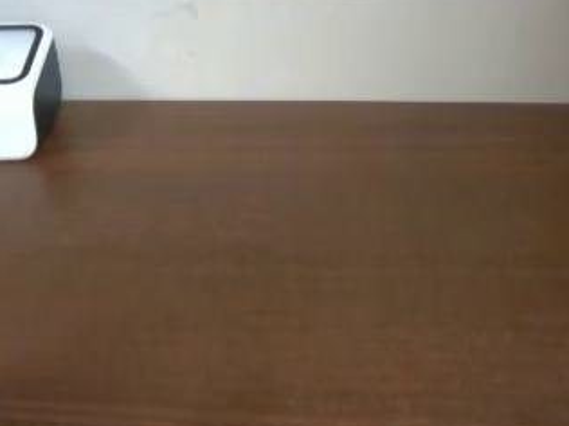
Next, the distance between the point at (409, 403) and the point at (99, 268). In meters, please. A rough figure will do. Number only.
0.21
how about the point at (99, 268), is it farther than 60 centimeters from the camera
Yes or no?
No
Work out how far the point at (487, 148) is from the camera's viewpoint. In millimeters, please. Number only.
537
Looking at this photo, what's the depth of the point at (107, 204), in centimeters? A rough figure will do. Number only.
45
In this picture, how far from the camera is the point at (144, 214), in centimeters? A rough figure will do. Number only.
44
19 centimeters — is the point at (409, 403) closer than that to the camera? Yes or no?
No
